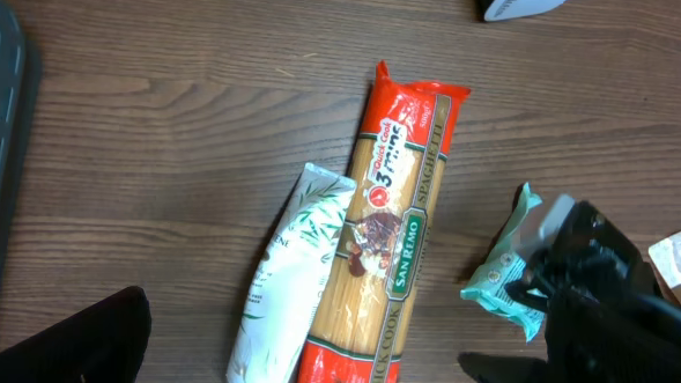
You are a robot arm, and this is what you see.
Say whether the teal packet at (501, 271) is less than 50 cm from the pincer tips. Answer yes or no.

yes

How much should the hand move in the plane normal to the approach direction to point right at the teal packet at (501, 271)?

14.1 cm right, 15.0 cm down

